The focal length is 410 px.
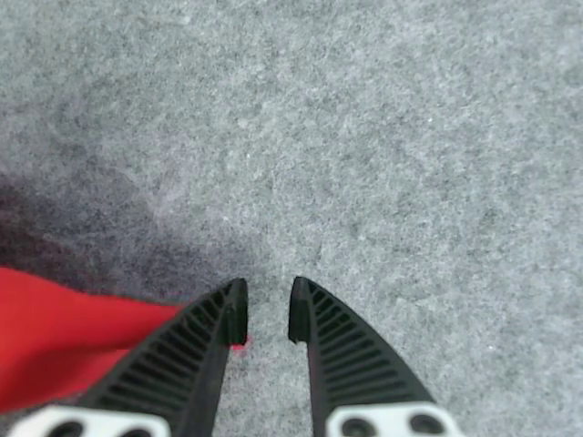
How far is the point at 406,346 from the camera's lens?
0.150 metres

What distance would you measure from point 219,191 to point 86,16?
3.81 inches

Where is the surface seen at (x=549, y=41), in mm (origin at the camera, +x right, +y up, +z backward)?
(95, 62, -149)

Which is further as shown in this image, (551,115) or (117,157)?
(117,157)

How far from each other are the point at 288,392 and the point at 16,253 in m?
0.126

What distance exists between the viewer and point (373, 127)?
0.157 meters

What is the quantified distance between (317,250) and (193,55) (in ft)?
0.306

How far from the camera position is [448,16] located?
0.155 m

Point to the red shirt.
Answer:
(73, 337)

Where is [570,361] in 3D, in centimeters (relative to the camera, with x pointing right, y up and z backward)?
(9.8, -5.1, -14.2)

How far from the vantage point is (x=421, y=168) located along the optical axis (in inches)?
6.02

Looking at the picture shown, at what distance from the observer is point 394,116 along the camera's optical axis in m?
0.156

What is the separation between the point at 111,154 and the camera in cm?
17.1

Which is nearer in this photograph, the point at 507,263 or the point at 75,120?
the point at 507,263

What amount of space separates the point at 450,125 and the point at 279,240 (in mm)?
77

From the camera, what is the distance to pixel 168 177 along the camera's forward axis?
0.167m

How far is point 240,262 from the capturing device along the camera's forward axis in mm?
160
